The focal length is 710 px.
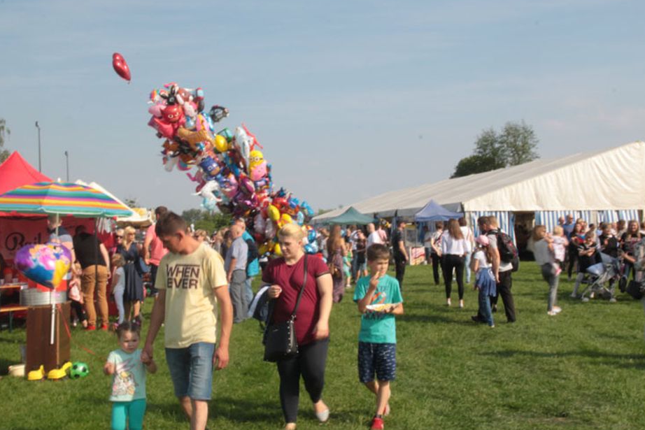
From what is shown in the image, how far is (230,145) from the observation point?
436 inches

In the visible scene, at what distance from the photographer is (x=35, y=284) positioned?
337 inches

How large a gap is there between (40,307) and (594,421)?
19.5 feet

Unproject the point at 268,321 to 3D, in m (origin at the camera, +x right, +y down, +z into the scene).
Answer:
(-0.42, 0.85, 5.60)

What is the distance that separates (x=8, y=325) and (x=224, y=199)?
4.70 m

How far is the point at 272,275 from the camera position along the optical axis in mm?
5554

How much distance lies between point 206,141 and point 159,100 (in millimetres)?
940

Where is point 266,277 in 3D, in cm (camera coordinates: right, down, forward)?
(-45, 50, 561)

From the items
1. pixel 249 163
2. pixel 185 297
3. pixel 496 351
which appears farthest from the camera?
pixel 249 163

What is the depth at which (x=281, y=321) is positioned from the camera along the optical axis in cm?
548

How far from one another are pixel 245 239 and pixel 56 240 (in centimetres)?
305

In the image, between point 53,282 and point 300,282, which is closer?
point 300,282

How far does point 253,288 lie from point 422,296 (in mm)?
6207

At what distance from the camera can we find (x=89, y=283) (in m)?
11.5

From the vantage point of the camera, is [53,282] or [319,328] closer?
[319,328]

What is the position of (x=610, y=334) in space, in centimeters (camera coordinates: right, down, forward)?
(405, 168, 1010)

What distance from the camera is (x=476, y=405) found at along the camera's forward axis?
21.3ft

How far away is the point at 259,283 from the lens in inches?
820

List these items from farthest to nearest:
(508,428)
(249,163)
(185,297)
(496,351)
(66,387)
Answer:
1. (249,163)
2. (496,351)
3. (66,387)
4. (508,428)
5. (185,297)

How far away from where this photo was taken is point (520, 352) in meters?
8.85

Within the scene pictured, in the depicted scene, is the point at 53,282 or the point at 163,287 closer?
the point at 163,287

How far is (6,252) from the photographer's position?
13060 mm

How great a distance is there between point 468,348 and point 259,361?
2711 mm
